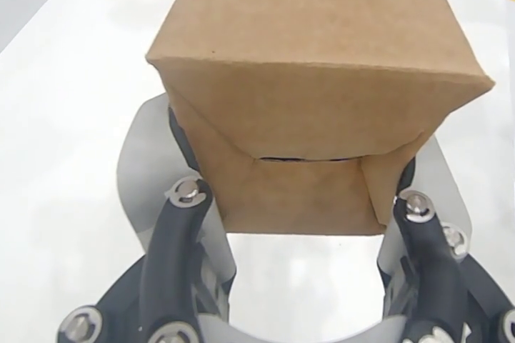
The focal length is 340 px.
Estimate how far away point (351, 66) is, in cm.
7.4
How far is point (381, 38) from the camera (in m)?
0.082
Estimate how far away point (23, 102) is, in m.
0.328
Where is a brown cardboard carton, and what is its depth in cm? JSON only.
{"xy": [307, 64], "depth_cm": 7.4}
